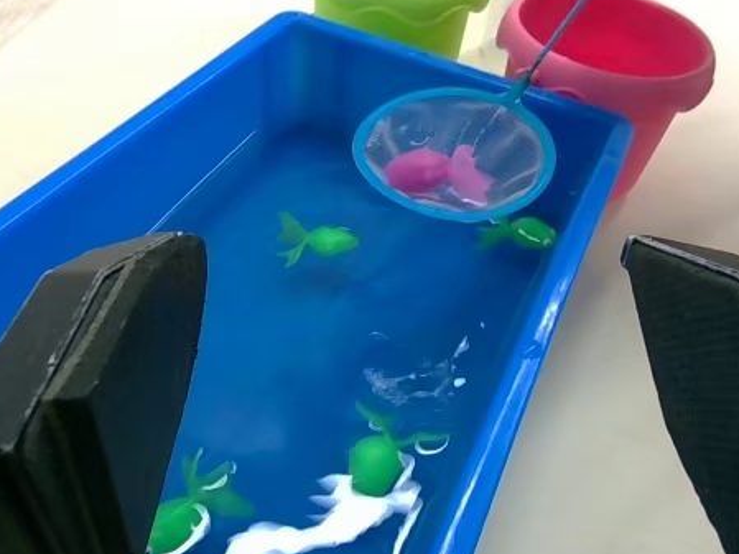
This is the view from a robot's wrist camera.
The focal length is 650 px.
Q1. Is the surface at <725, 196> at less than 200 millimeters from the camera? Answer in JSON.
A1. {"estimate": false}

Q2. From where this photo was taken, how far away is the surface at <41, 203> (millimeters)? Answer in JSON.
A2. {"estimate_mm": 239}

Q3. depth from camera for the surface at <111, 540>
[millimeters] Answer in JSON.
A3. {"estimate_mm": 67}

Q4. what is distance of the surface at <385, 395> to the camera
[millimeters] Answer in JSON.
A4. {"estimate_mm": 256}

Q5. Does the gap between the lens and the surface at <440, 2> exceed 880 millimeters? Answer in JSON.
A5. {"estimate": false}

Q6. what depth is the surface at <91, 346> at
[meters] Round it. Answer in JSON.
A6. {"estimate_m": 0.06}

